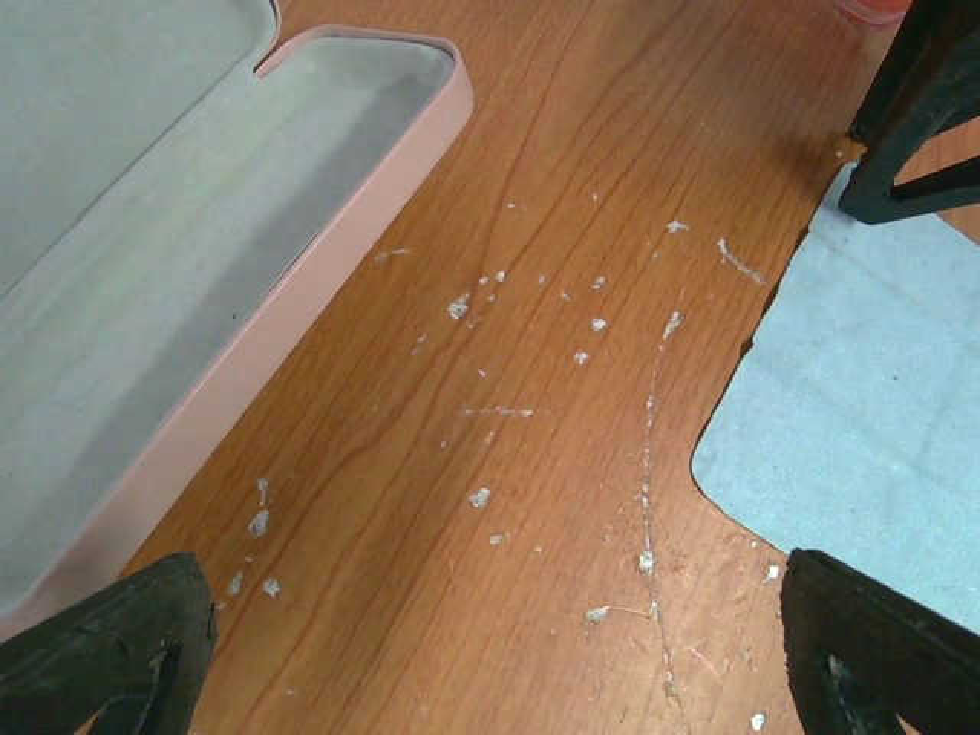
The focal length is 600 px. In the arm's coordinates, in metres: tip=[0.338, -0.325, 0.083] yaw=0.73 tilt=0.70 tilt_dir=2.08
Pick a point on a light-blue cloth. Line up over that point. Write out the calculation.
Light-blue cloth: at (838, 447)
Spot straight below the gripper: (445, 560)
Gap right in the image ≈ 0.126 m
Gap up in the image ≈ 0.034 m
Image right, in the arm's axes = (cos(yaw), sin(yaw)) = (cos(0.73), sin(0.73)) = (0.745, 0.667)
Image up, in the arm's axes = (-sin(yaw), cos(yaw)) = (-0.667, 0.745)
Move = gap right × image right + gap up × image up = 0.126 × (0.745, 0.667) + 0.034 × (-0.667, 0.745) = (0.071, 0.109) m
New position = tip + move = (0.338, -0.325) + (0.071, 0.109) = (0.409, -0.216) m
Length of the move = √(0.071² + 0.109²) = 0.130 m
Lined up before the move (within 0.02 m)? 0.130 ≥ 0.02, so no
